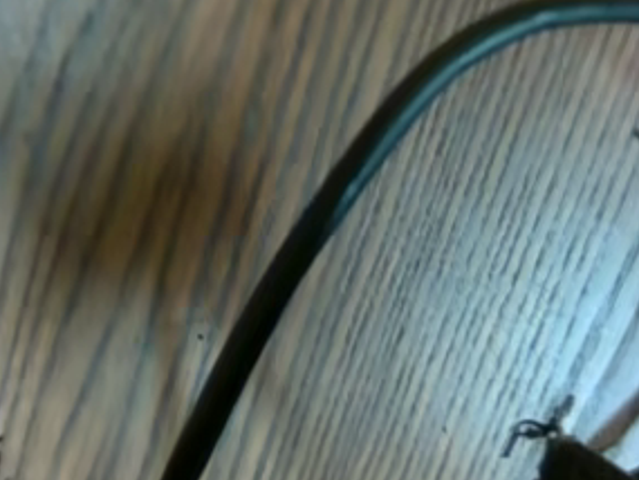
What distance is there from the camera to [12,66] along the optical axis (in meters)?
0.131

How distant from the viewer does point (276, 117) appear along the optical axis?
0.462 ft

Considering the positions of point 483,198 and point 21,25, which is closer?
point 21,25

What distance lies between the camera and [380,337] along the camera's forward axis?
0.157m

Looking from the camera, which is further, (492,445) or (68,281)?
(492,445)

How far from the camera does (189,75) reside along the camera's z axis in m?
0.136

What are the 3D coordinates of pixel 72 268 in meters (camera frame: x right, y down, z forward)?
(-0.049, 0.006, 0.143)

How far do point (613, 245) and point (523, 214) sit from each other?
0.071 ft

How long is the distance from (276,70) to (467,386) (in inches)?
3.15

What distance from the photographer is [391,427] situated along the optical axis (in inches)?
6.43

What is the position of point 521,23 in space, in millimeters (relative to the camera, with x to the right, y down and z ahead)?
(39, -42, 141)

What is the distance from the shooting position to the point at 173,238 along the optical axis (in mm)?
144

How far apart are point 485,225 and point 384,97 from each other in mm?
35

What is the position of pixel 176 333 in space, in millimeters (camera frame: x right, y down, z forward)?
(-30, 19, 150)

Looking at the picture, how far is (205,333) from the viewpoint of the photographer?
15.1cm

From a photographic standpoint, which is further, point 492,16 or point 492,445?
point 492,445

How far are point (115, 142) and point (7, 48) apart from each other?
0.086 feet

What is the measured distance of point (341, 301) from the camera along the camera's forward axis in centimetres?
15.3

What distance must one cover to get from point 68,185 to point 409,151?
0.222 ft

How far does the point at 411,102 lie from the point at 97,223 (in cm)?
6.6

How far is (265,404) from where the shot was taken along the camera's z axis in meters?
0.157
